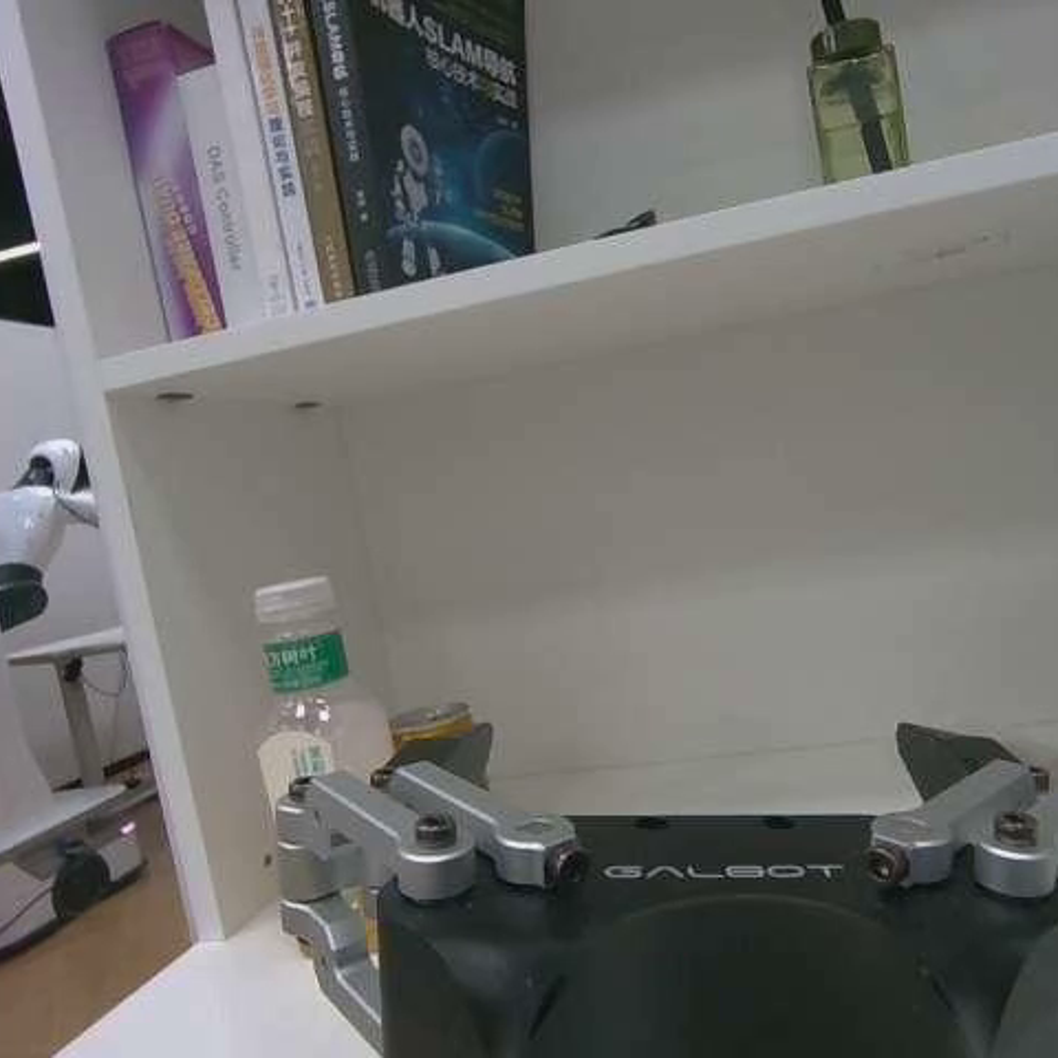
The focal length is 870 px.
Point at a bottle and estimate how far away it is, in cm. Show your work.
Location: (856, 93)
Endpoints: (813, 94), (898, 81)
Size in pixels = √((898 − 813)² + (94 − 81)²) = 86 px
Actual size ≈ 4.5 cm
Distance = focal length × actual size ÷ size in pixels = 870 × 4.5 ÷ 86 = 45.5 cm
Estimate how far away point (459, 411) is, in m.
0.69
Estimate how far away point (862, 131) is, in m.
0.47
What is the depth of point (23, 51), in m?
0.47
